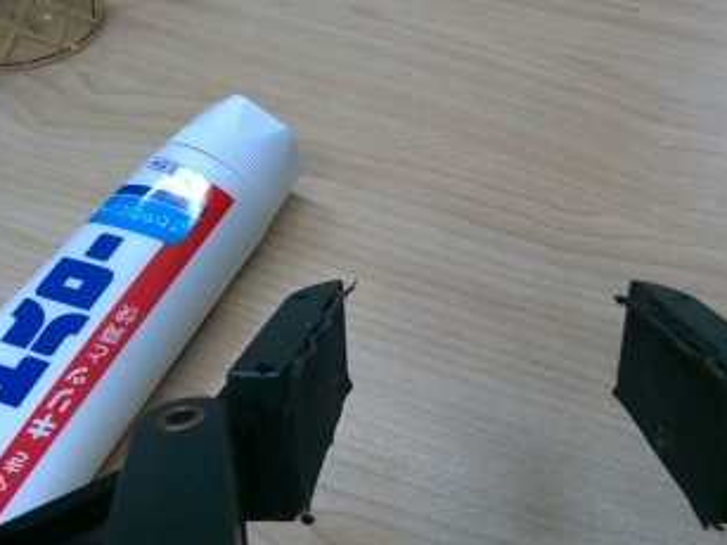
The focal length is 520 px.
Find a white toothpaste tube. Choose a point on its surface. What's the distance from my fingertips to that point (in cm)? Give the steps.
Where the fingertips would meet: pixel (480, 314), depth ~ 11.2 cm
White toothpaste tube: pixel (117, 309), depth ~ 13.0 cm
Forward = object depth - fingertip depth = 13.0 - 11.2 = 1.8 cm
Right of the fingertips ~ -9.0 cm
Down from the fingertips ~ 0.0 cm
Straight-line distance = sqrt(forward**2 + right**2 + down**2) = sqrt(1.8**2 + (-9.0)**2 + 0.0**2) = 9.2 cm
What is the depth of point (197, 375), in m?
0.151
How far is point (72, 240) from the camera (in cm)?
13.9
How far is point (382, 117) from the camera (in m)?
0.218
